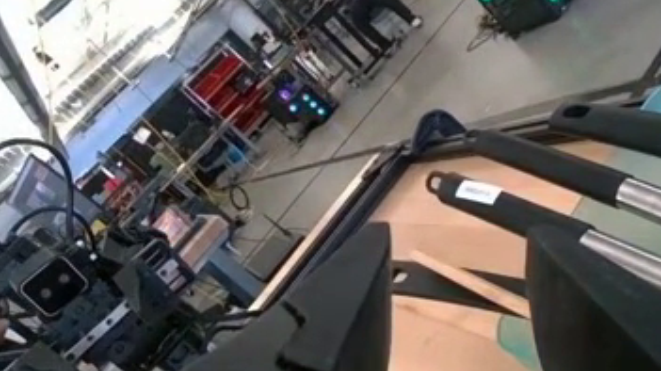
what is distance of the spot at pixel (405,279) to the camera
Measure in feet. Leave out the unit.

1.3

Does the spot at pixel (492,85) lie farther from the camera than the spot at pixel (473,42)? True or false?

false

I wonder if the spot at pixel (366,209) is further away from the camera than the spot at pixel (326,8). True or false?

false

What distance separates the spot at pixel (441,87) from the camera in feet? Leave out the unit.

13.5

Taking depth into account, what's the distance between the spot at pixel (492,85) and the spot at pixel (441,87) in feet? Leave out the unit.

2.2

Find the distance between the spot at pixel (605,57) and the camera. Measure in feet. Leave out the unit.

8.5

